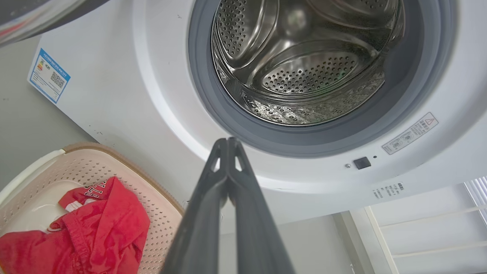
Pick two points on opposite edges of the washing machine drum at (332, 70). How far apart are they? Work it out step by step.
Physical size ≈ 34.4 cm
Edges: (191, 70), (442, 70)
Size in pixels = 442 - 191 = 251 px
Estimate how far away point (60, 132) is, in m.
0.465
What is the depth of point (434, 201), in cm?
141.0
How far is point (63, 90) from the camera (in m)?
0.417
